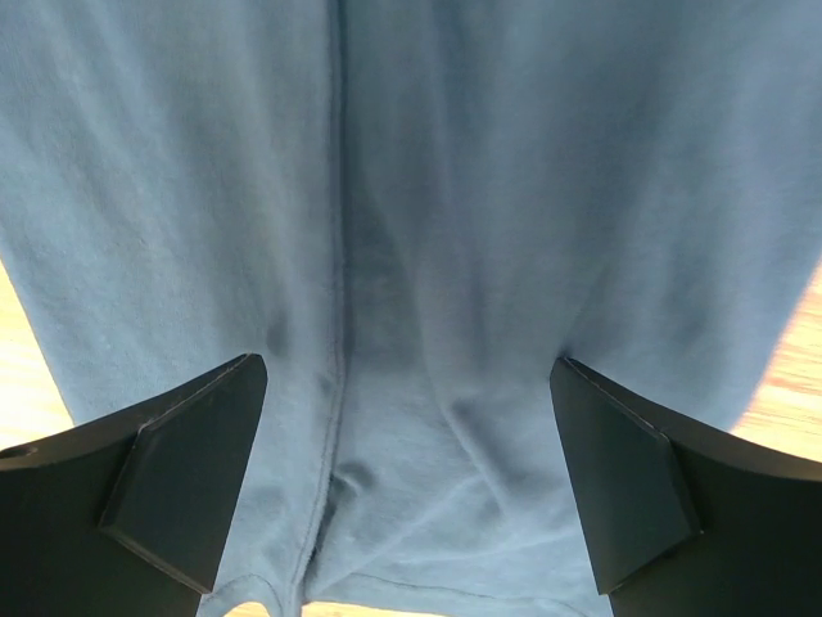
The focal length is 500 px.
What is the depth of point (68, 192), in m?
0.136
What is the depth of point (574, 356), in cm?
15.6
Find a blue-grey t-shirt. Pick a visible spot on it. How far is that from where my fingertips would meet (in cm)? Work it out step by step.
Where the fingertips would meet: pixel (403, 368), depth ≈ 14.9 cm
Blue-grey t-shirt: pixel (418, 199), depth ≈ 13.1 cm
Ahead = object depth − fingertip depth = 13.1 − 14.9 = -1.8 cm
Right of the fingertips ≈ 0.4 cm
Down from the fingertips ≈ -4.6 cm
Straight-line distance = √(ahead² + right² + down²) = √((-1.8)² + 0.4² + (-4.6)²) = 5.0 cm
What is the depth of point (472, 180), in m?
0.127
